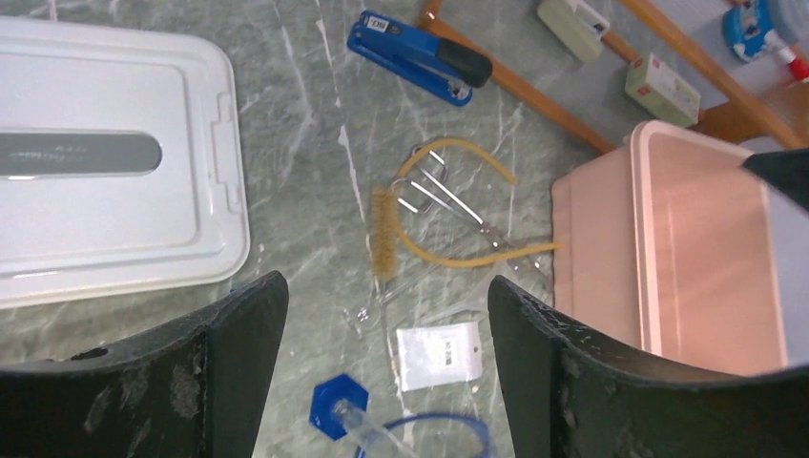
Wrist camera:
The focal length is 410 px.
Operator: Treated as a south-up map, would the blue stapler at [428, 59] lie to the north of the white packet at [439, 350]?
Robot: No
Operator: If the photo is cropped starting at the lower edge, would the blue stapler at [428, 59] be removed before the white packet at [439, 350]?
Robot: No
